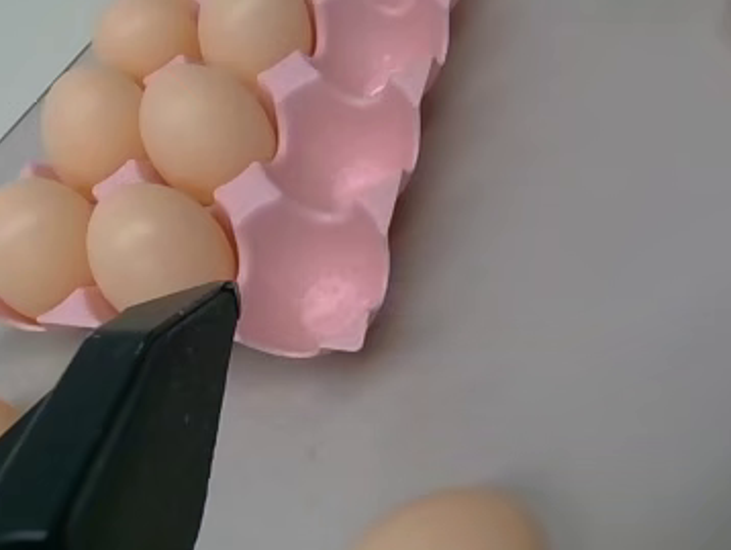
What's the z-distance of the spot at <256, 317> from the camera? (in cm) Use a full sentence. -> The distance between the lens and the spot at <256, 317> is 22.7 cm.
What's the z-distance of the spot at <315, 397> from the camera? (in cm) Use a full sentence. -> The distance between the lens and the spot at <315, 397> is 23.1 cm.
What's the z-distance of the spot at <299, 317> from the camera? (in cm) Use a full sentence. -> The distance between the lens and the spot at <299, 317> is 23.2 cm.
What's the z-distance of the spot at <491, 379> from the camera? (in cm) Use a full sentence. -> The distance between the lens and the spot at <491, 379> is 21.5 cm.
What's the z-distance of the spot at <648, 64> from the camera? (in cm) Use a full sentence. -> The distance between the lens and the spot at <648, 64> is 26.3 cm.
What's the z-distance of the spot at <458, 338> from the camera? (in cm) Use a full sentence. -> The distance between the lens and the spot at <458, 338> is 22.6 cm.
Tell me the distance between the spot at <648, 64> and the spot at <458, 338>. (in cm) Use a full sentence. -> The Euclidean distance from the spot at <648, 64> to the spot at <458, 338> measures 11.8 cm.
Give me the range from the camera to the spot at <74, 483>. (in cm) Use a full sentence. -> The scene depth at the spot at <74, 483> is 6.3 cm.
